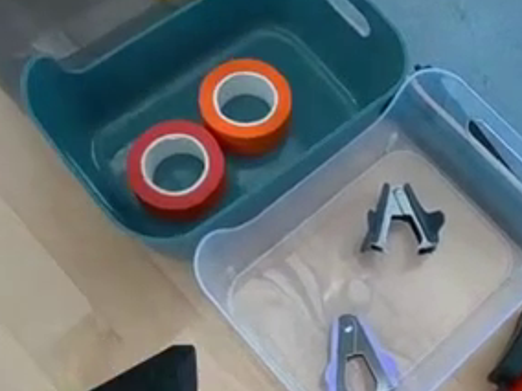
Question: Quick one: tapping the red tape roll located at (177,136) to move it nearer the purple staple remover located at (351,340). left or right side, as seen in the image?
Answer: left

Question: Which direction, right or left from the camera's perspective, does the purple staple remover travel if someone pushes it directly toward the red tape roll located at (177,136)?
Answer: left

